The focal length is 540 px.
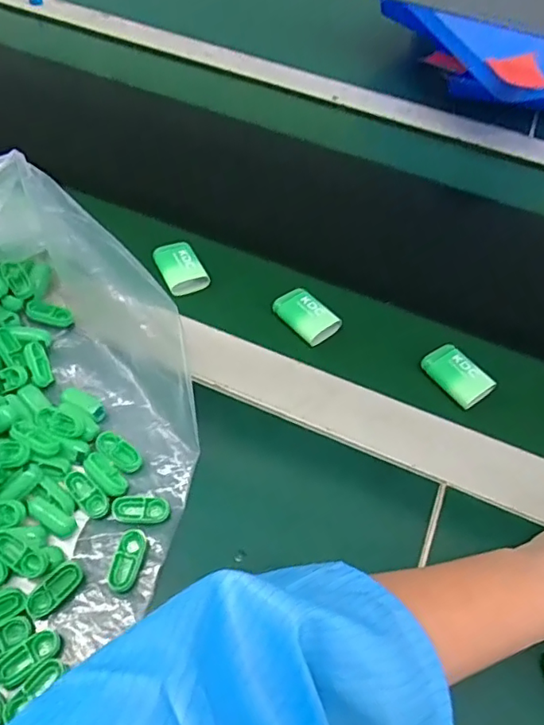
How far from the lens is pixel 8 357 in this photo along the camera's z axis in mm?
384

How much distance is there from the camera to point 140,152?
819 mm

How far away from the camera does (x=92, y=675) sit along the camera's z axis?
0.643 feet

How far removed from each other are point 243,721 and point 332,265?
2.069ft

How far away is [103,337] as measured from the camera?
41.0cm

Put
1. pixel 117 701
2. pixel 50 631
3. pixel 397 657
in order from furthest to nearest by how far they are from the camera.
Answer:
pixel 50 631
pixel 397 657
pixel 117 701

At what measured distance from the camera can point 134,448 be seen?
0.361m

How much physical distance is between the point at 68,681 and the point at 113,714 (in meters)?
0.026

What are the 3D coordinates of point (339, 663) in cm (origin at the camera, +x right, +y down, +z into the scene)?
(2.8, 12.4, 22.4)

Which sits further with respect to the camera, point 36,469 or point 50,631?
point 36,469

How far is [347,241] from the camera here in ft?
2.401

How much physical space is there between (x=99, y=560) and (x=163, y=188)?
2.125 feet

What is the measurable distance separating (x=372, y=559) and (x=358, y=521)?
33mm

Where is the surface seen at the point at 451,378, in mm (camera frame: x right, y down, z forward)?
(138, 13, 420)

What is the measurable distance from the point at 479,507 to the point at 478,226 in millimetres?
376

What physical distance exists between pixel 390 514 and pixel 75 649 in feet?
0.723

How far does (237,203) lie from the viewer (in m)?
0.783

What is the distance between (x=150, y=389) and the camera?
1.252 feet

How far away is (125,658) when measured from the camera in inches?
7.96

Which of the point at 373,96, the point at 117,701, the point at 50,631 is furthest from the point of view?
the point at 373,96

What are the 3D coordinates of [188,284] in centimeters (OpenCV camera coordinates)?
(-7.1, -6.7, 46.4)

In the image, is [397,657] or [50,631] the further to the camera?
[50,631]

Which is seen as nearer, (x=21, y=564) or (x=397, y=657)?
(x=397, y=657)
